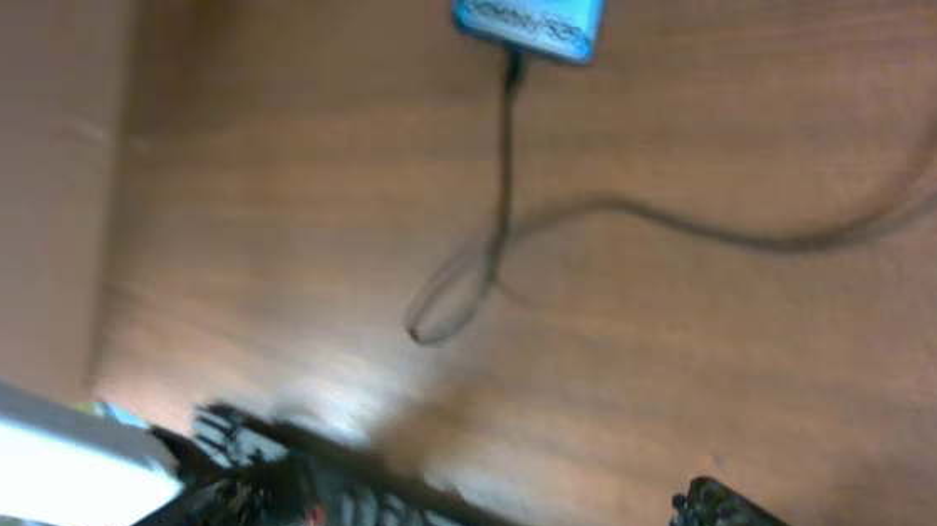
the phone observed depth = 32.1 cm.
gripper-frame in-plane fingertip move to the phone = 3.9 cm to the right; 8.6 cm up.
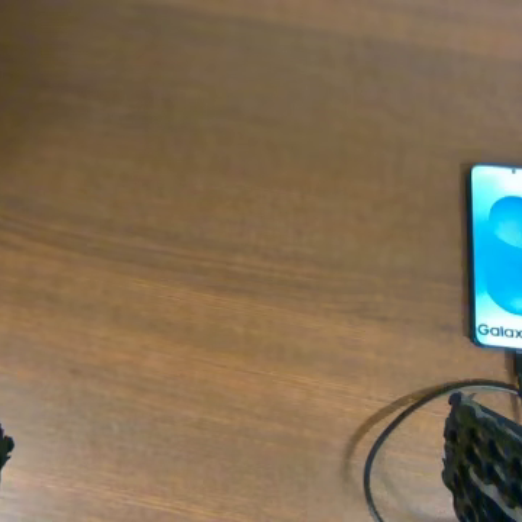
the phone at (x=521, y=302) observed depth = 37.1 cm.
